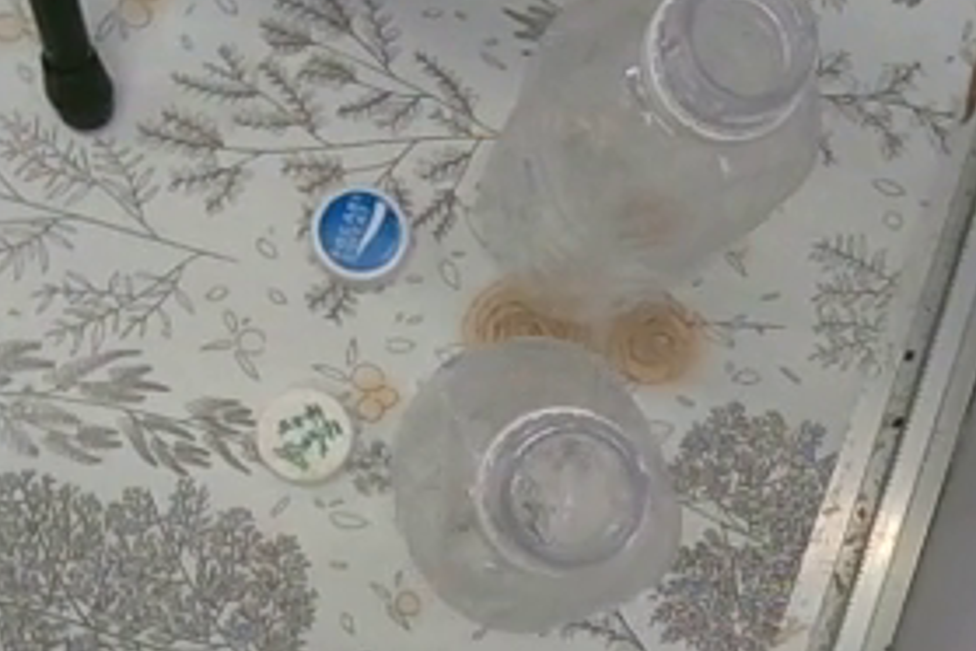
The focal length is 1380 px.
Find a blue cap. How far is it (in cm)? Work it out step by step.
Position in the image: (365, 232)
Edge pixels: (313, 236), (411, 236)
Apparent span = 411 - 313 = 98 px
Real span ~ 2.9 cm
Depth = focal length * real span / apparent span = 1380 * 2.9 / 98 = 40.8 cm
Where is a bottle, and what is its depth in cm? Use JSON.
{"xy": [659, 134], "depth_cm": 26.0}
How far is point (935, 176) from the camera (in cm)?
47.6
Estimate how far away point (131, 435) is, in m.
0.417
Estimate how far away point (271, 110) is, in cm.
42.3
